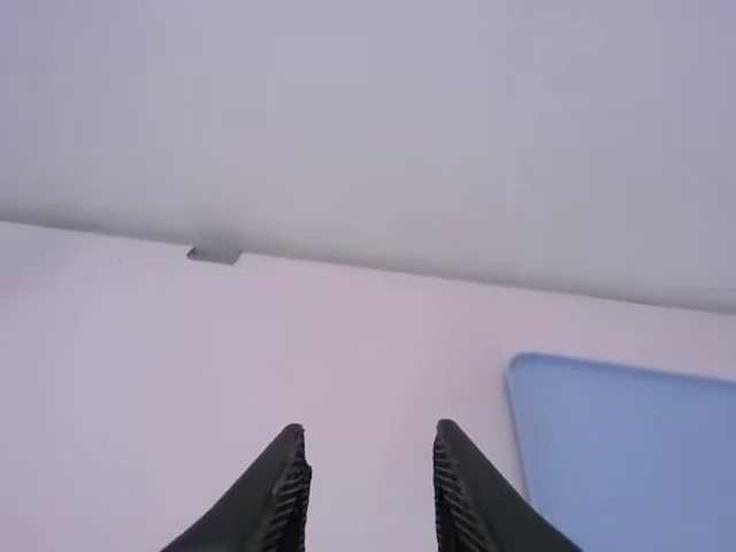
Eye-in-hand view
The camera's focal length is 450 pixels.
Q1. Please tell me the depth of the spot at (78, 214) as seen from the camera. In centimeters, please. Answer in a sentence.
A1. In camera coordinates, the spot at (78, 214) has a depth of 62.4 centimeters.

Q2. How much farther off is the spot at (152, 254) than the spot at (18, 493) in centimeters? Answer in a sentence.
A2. Depth-wise, the spot at (152, 254) exceeds the spot at (18, 493) by 26.1 centimeters.

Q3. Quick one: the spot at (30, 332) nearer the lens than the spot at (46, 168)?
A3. Yes

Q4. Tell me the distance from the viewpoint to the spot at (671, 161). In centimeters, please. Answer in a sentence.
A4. The distance between the lens and the spot at (671, 161) is 50.5 centimeters.

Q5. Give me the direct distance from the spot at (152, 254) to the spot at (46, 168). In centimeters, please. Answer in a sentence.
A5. Measured point to point, the spot at (152, 254) and the spot at (46, 168) are 18.8 centimeters apart.

